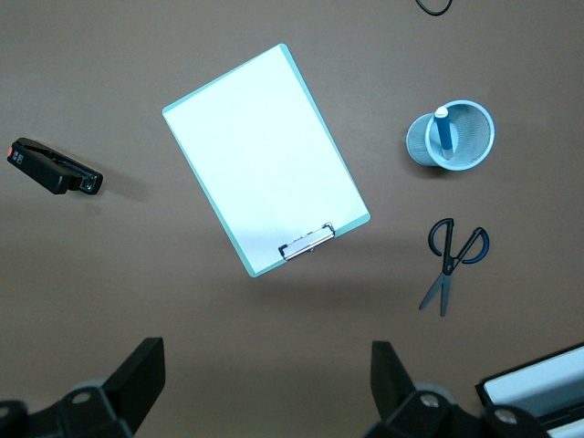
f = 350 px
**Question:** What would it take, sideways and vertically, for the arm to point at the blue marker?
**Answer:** 19.6 cm to the right and 15.7 cm up should do it.

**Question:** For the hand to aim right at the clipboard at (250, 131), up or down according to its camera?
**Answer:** Go up.

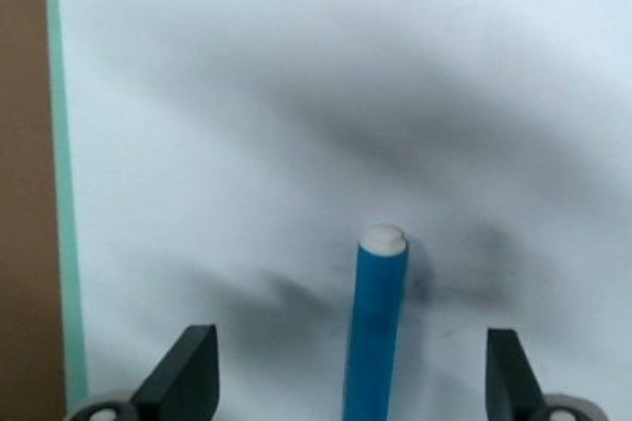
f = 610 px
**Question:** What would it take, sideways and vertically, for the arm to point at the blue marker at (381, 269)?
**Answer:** 0.6 cm to the right and 1.2 cm up should do it.

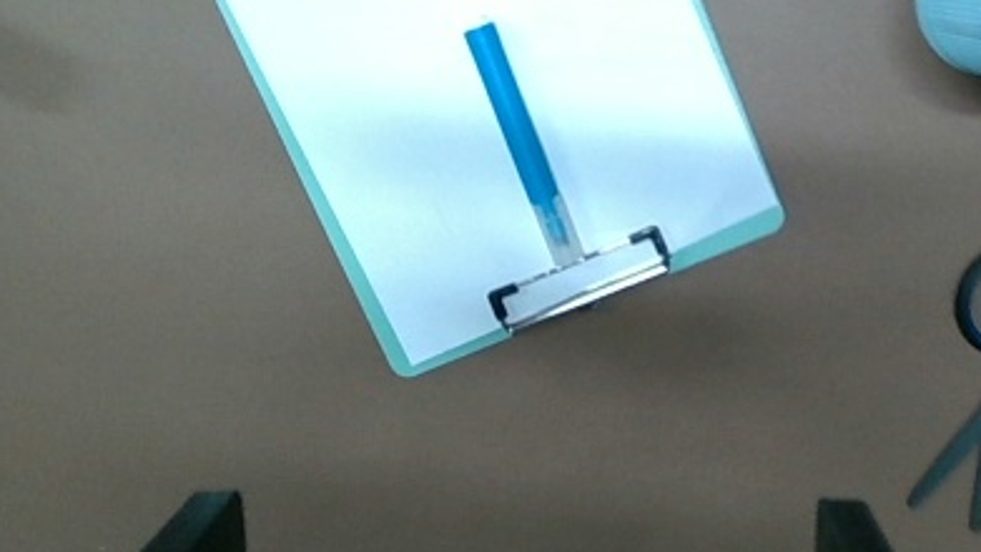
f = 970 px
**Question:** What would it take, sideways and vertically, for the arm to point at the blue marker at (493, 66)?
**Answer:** 4.0 cm to the left and 7.4 cm up should do it.

